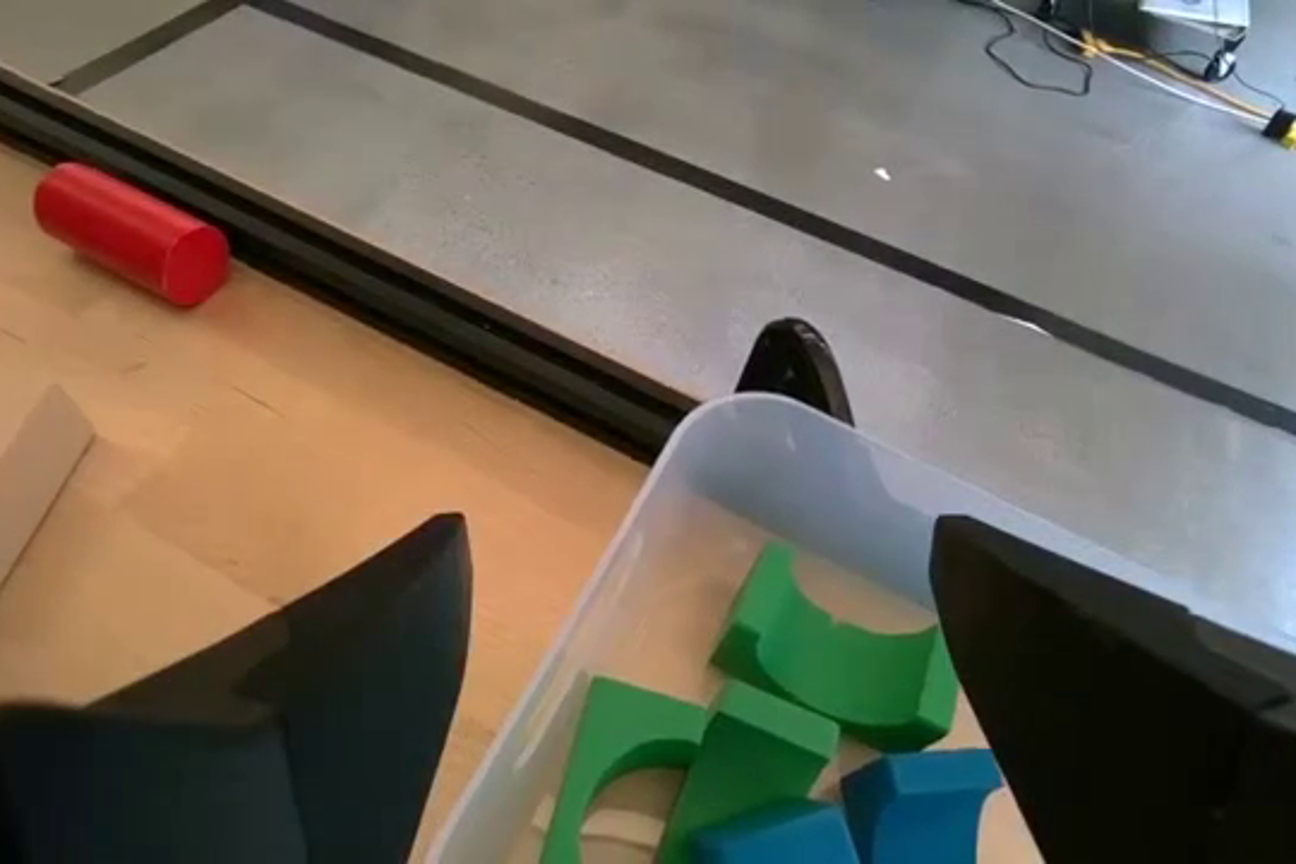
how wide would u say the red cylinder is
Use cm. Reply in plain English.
The breadth of the red cylinder is about 3.1 cm.
